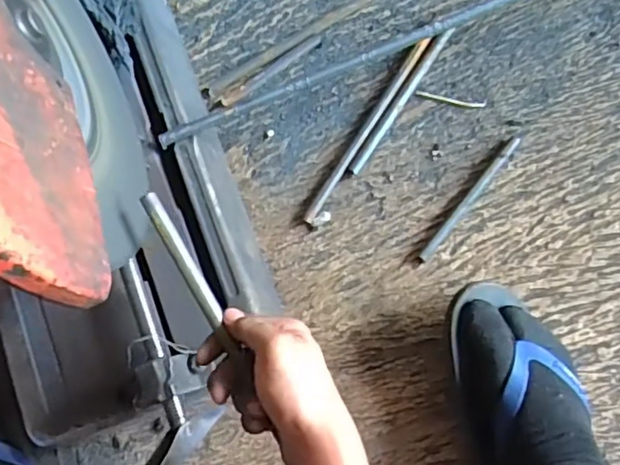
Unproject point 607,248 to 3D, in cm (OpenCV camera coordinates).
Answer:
(28.3, 1.5, 56.9)

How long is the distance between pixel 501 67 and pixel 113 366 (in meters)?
0.49

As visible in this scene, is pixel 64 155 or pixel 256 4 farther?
pixel 256 4

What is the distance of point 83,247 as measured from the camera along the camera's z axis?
316 mm

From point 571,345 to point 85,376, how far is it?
18.12 inches

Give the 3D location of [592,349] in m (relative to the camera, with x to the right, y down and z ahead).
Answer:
(0.263, 0.109, 0.559)

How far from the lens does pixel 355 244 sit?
2.005 feet

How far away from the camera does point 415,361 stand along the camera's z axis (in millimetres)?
585

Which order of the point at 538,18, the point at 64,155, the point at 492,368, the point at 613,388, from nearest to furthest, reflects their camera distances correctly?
the point at 64,155 < the point at 492,368 < the point at 613,388 < the point at 538,18

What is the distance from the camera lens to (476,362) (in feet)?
1.67

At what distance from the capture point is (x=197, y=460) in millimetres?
606

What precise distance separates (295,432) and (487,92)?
0.41m

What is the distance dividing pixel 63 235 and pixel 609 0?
0.57 meters

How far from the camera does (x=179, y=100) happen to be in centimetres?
59.5

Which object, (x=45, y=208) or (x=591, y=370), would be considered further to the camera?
(x=591, y=370)

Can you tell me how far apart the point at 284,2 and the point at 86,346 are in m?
0.42

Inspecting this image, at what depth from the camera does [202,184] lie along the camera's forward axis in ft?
1.88

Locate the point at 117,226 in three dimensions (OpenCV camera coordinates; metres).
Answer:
(-0.136, -0.004, 0.424)

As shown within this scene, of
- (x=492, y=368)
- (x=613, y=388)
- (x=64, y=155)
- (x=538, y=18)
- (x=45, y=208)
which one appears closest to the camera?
(x=45, y=208)

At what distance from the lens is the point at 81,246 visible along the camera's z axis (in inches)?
12.37

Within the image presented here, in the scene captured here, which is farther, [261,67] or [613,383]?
[261,67]

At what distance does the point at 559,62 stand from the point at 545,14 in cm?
5.3

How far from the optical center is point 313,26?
0.65 m
